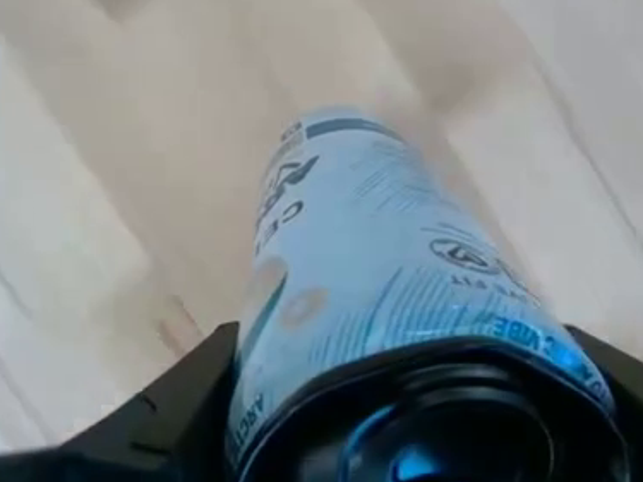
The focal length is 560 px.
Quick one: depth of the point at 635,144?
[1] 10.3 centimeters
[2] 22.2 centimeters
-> [2] 22.2 centimeters
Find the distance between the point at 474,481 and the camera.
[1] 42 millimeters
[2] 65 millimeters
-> [2] 65 millimeters
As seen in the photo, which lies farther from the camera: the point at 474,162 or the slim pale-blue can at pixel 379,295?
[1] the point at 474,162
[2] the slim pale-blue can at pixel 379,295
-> [1] the point at 474,162
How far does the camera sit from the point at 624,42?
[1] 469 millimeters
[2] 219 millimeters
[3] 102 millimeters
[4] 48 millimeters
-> [2] 219 millimeters
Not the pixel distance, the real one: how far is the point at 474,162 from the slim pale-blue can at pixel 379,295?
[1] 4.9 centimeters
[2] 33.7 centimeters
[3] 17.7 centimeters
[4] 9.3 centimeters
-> [3] 17.7 centimeters
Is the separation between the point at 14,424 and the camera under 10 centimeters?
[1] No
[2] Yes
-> [1] No
